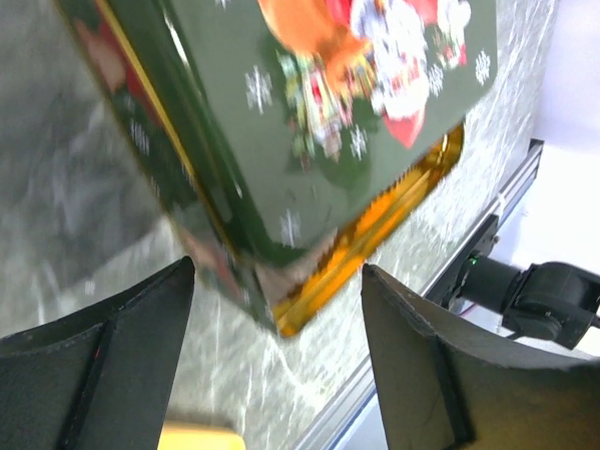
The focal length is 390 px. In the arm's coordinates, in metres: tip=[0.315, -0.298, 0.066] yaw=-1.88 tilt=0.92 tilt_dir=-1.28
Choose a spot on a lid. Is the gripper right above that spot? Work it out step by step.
Lid: at (315, 88)
Where the gripper would land: (276, 270)
Error right in the picture ≈ 0.004 m
Error up in the picture ≈ 0.065 m
Picture right, in the arm's axes = (cos(yaw), sin(yaw)) = (cos(-1.88), sin(-1.88)) = (-0.304, -0.953)
Picture up, in the arm's axes = (-sin(yaw), cos(yaw)) = (0.953, -0.304)
Move = error right · picture right + error up · picture up = 0.004 · (-0.304, -0.953) + 0.065 · (0.953, -0.304) = (0.061, -0.024) m
Goal = tip + move = (0.315, -0.298) + (0.061, -0.024) = (0.376, -0.322) m
Distance to move = √(0.061² + (-0.024)²) = 0.066 m
Lined up (within 0.02 m)? 0.066 ≥ 0.02, so no
